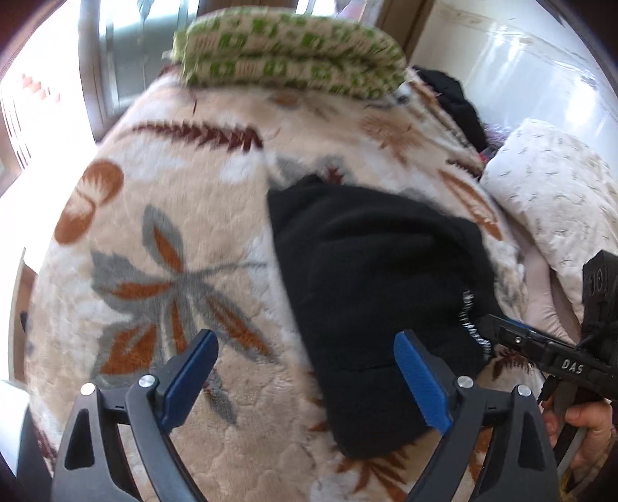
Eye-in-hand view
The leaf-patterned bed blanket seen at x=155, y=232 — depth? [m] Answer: 0.162
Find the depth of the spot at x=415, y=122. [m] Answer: 0.411
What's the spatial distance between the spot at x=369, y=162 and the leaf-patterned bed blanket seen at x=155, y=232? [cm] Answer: 26.1
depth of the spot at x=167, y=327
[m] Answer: 0.132
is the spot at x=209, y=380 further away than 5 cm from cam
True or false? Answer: True.
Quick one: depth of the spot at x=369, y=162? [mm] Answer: 282
